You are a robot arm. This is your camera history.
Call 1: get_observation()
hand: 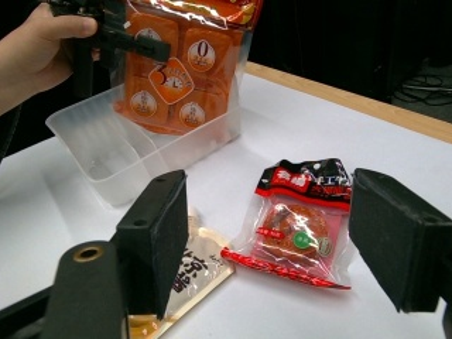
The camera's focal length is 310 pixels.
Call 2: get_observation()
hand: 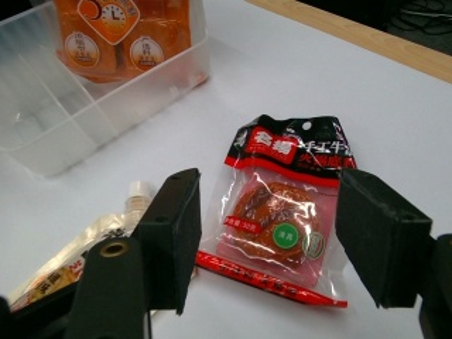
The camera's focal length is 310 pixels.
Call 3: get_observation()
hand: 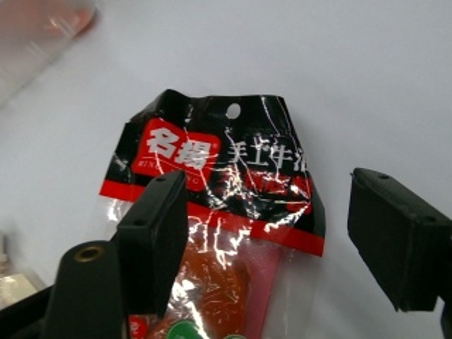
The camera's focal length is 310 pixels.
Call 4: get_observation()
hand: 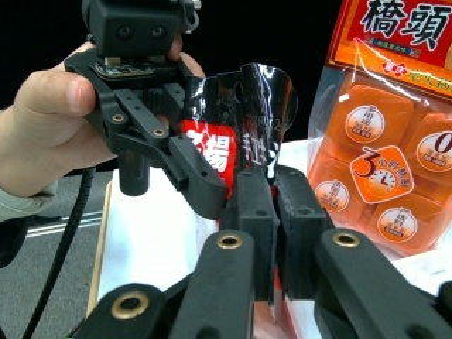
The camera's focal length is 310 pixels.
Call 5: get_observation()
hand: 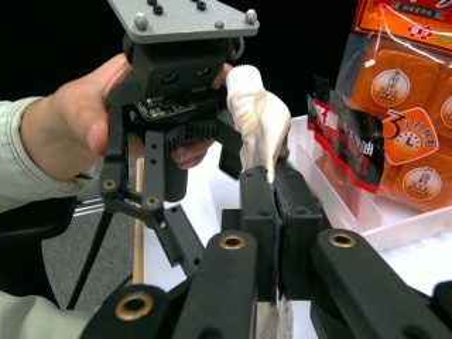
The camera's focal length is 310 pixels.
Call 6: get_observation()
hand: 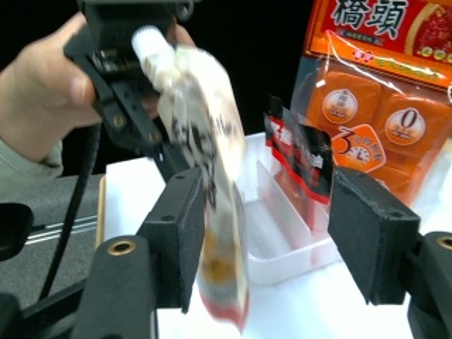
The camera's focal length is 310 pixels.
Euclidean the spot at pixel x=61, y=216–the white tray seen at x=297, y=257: 56.0 inches
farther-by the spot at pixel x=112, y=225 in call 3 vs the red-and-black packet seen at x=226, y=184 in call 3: 1.0 inches
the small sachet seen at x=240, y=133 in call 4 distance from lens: 5.0 inches
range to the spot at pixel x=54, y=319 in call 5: 12.8 inches
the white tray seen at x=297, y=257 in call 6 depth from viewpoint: 10.9 inches
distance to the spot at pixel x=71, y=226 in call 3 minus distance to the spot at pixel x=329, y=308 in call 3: 1.7 inches
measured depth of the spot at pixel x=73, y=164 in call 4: 10.3 inches
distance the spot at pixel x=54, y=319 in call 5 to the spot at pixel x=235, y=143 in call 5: 11.2 inches
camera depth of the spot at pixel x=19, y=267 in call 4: 46.9 inches
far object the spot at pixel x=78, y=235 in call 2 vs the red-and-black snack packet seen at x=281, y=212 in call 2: the spot at pixel x=78, y=235 in call 2
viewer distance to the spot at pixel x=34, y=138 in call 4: 9.0 inches
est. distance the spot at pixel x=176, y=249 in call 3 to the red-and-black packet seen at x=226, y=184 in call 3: 2.5 inches
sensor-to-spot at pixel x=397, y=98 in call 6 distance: 11.7 inches
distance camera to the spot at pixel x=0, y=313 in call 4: 42.1 inches
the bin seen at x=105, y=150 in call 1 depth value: 18.8 inches
